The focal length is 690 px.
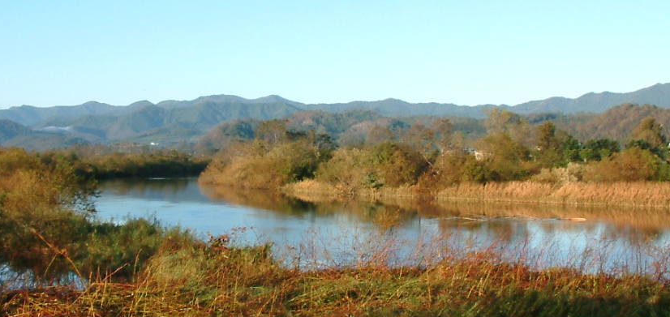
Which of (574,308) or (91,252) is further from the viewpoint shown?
(91,252)

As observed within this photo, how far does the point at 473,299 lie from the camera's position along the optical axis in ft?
18.5

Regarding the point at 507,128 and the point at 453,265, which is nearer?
the point at 453,265

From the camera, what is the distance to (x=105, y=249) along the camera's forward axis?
1284cm

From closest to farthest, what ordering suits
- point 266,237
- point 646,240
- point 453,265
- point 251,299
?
1. point 251,299
2. point 453,265
3. point 646,240
4. point 266,237

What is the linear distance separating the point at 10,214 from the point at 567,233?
14881mm

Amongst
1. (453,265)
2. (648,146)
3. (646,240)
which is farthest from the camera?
(648,146)

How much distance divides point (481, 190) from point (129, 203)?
17.1 m

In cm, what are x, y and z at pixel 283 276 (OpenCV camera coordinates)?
(-57, 131, 770)

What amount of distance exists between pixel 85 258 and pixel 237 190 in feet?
108

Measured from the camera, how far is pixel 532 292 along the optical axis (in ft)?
18.5

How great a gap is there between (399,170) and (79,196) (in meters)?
20.7

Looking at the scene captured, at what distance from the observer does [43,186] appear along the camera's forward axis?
18.7 m

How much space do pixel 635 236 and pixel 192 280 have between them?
14812mm

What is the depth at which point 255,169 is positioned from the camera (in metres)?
48.7

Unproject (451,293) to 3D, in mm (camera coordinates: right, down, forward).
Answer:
(1035, 1197, 6112)

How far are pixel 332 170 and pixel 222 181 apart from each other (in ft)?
42.8

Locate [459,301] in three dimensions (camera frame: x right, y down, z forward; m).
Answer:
(1.01, 1.16, 5.56)

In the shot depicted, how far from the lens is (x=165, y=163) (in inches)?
2506

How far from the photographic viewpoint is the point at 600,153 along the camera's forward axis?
3928cm

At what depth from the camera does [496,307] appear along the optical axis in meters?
5.26

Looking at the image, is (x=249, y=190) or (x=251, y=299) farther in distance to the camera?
(x=249, y=190)

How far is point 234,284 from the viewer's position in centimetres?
707
